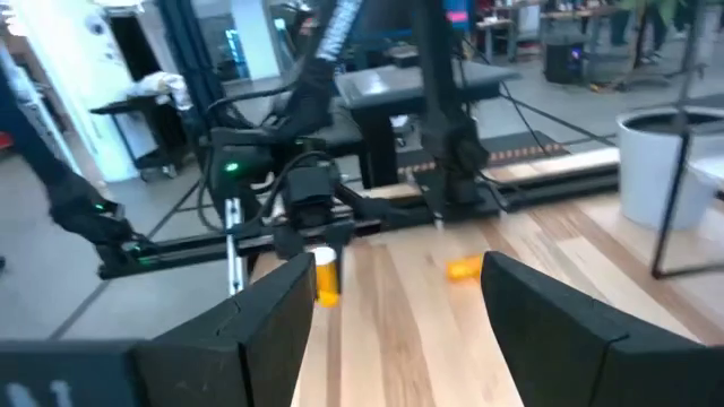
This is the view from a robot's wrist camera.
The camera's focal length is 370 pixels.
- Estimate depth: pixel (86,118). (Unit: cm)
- ~352.5 centimetres.
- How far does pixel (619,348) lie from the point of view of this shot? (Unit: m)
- ~0.057 metres.
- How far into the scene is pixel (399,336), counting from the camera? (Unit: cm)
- ~41.7 centimetres.
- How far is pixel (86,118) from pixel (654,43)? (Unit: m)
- ~6.016 metres.
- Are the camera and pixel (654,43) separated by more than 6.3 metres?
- No.
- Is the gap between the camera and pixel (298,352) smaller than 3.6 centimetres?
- No.
